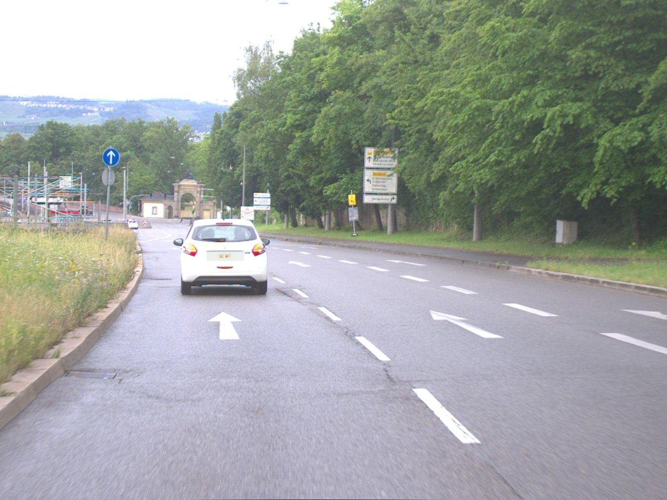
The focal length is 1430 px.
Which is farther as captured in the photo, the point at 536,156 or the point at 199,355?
the point at 536,156

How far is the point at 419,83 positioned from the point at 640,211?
80.8ft

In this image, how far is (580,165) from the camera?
4260cm

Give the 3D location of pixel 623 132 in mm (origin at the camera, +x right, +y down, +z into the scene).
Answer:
(8319, -3360, 41181)

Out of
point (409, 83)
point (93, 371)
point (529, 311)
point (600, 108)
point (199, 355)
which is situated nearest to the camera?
point (93, 371)

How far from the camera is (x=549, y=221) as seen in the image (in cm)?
5539

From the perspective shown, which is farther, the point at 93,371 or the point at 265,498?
the point at 93,371

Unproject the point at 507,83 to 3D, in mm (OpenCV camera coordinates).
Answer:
(5222, -4996, 43093)

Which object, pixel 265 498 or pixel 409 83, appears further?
pixel 409 83

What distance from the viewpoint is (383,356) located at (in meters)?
16.0

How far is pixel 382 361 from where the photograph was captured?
15431mm

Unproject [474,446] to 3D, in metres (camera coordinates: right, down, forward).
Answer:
(0.97, 1.35, 9.84)

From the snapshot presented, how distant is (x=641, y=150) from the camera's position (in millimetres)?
39774

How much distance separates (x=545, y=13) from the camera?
4261 centimetres

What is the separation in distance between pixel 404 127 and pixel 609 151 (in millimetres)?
34829

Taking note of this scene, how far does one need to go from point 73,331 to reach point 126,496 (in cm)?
840

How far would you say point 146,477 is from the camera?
8.57 m

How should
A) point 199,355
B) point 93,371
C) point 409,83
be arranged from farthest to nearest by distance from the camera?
point 409,83, point 199,355, point 93,371

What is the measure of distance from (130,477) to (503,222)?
55.2 m

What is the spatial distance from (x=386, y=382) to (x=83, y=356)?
316 cm

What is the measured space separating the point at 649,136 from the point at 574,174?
147 inches

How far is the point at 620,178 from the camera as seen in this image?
40794 mm

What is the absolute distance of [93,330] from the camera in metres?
17.4
